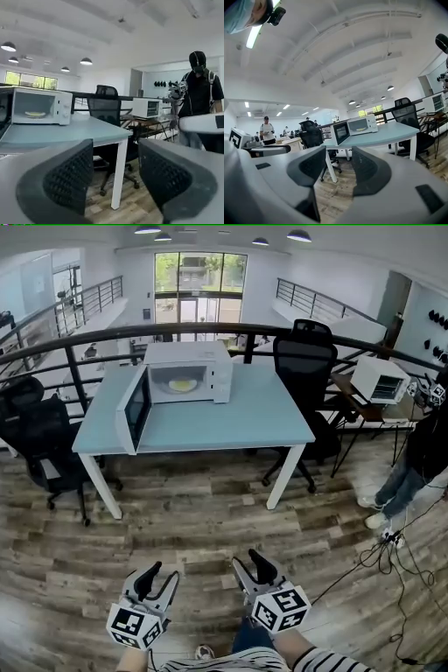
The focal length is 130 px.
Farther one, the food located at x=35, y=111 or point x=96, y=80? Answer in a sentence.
Point x=96, y=80 sits farther back.
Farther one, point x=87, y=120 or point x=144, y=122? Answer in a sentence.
Point x=144, y=122 sits farther back.
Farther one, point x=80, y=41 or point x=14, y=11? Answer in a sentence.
Point x=80, y=41 sits farther back.
